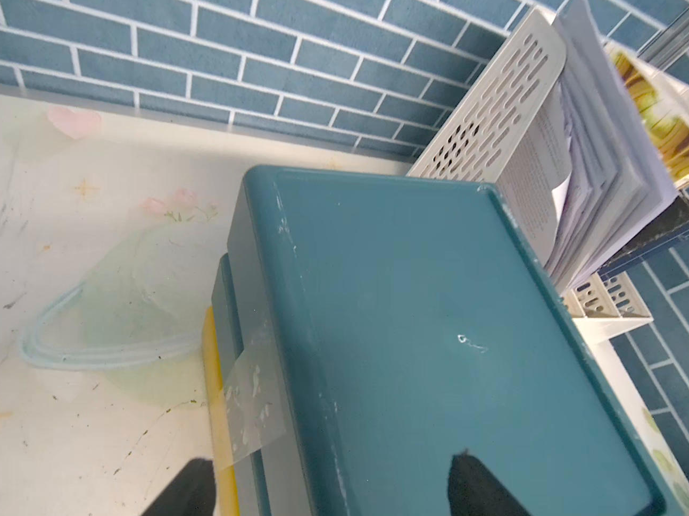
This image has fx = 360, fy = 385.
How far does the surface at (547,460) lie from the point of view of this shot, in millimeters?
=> 167 millimeters
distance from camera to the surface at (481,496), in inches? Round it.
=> 3 inches
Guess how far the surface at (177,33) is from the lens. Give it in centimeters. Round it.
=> 42 centimeters
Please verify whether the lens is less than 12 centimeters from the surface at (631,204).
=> No
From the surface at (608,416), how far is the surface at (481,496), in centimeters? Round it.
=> 17 centimeters
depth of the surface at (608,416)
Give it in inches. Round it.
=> 8 inches
